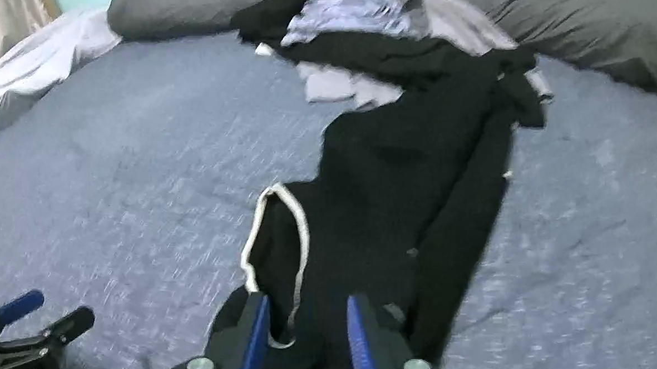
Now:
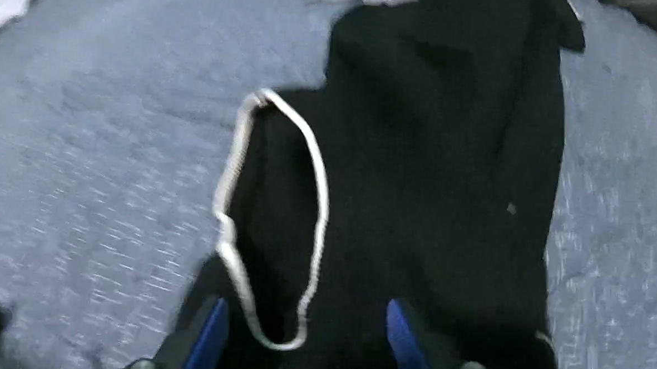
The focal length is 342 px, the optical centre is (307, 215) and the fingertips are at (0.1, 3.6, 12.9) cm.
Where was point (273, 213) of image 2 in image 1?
[276, 269]
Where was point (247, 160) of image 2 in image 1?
[261, 230]
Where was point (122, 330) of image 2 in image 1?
[168, 341]
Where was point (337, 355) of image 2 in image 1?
[316, 360]
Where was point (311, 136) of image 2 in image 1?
[301, 216]
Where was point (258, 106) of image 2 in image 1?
[269, 194]
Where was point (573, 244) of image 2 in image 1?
[500, 288]
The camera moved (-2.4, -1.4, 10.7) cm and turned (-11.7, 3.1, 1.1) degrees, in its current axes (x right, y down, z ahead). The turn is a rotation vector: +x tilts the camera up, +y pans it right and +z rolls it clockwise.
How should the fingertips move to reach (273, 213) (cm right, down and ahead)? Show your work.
Same point in image 1: (276, 269)
Lens distortion: small
With the camera's turn undone = (276, 269) rotated by (11.7, -3.1, -1.1) degrees = (258, 200)
Shift in x = 258 - 273 = -15 px
Pixels from centre = 258 - 307 = -49 px
Depth = (focal length · move right - pixels from centre · move ahead) / shift = (342 · (-2.4) - (-49) · 10.7) / (-15) = (-820.8 - (-524.3)) / (-15) = -296.5 / (-15) = 19.8 cm
Right of the camera = (x - centre x) · depth / focal length = (273 - 307) · 19.8 / 342 = -2.0 cm
Down from the camera = (y - centre y) · depth / focal length = (213 - 215) · 19.8 / 342 = -0.1 cm
Offset = (right, down, depth) - fingertips = (-2.0, -0.1, 19.8) - (0.1, 3.6, 12.9) = (-2.1, -3.7, 6.9) cm
Would the fingertips close on that exact spot? no
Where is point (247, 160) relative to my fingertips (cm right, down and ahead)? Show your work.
Same point in image 1: (261, 230)
Lens distortion: small
With the camera's turn undone = (261, 230) rotated by (11.7, -3.1, -1.1) degrees = (241, 161)
Shift in x = 241 - 247 = -6 px, too small to triangulate
Estimated depth ≈ 22.2 cm
Right of the camera = (x - centre x) · depth / focal length = (247 - 307) · 22.2 / 342 = -3.9 cm
Down from the camera = (y - centre y) · depth / focal length = (160 - 215) · 22.2 / 342 = -3.6 cm
Offset = (right, down, depth) - fingertips = (-3.9, -3.6, 22.2) - (0.1, 3.6, 12.9) = (-4.0, -7.2, 9.3) cm
Would the fingertips close on that exact spot? no
